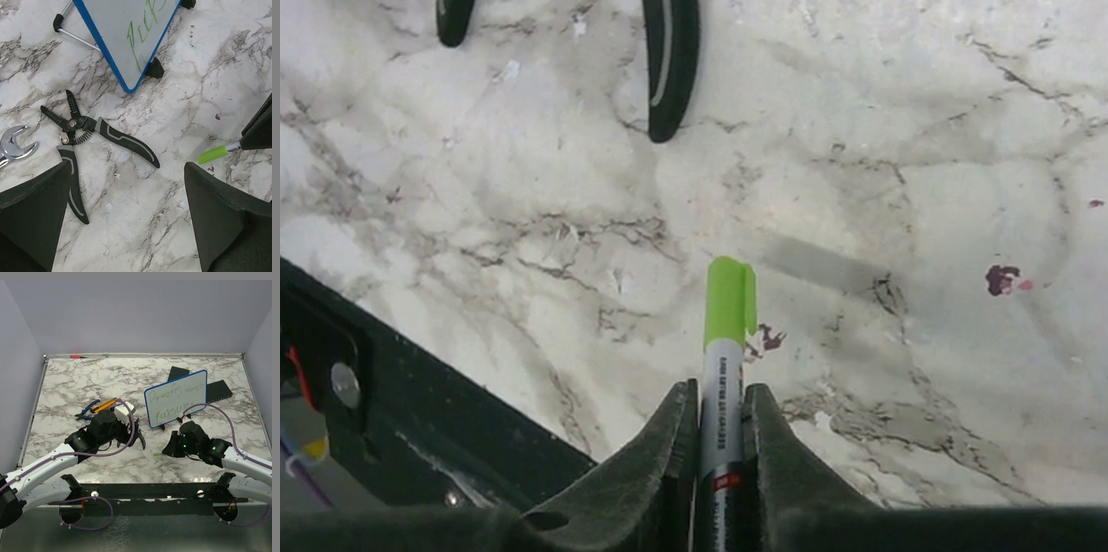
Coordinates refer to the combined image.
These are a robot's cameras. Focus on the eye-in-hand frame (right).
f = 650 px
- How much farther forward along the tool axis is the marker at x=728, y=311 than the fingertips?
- 3.2 cm.
